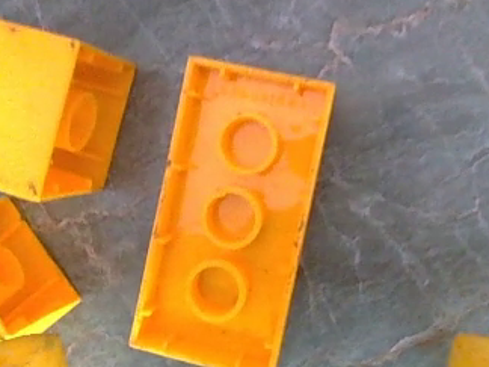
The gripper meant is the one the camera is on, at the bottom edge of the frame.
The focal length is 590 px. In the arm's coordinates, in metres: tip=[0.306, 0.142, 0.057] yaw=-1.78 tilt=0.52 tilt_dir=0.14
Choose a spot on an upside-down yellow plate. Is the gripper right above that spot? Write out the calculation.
Upside-down yellow plate: at (234, 219)
Going straight down, the gripper lands at: (284, 316)
Error right in the image ≈ -0.010 m
Error up in the image ≈ 0.020 m
Image right, in the arm's axes = (cos(yaw), sin(yaw)) = (cos(-1.78), sin(-1.78)) = (-0.208, -0.978)
Image up, in the arm's axes = (-sin(yaw), cos(yaw)) = (0.978, -0.208)
Move = error right × image right + error up × image up = -0.010 × (-0.208, -0.978) + 0.020 × (0.978, -0.208) = (0.022, 0.006) m
Target = tip + move = (0.306, 0.142) + (0.022, 0.006) = (0.328, 0.148) m
Length of the move = √(0.022² + 0.006²) = 0.023 m
Lined up (within 0.02 m)? 0.023 ≥ 0.02, so no
